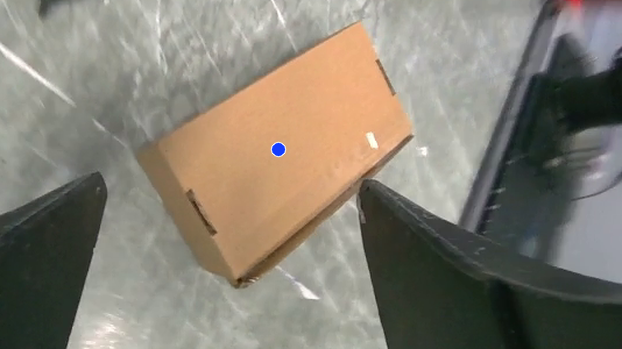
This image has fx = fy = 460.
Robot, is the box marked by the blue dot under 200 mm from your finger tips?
yes
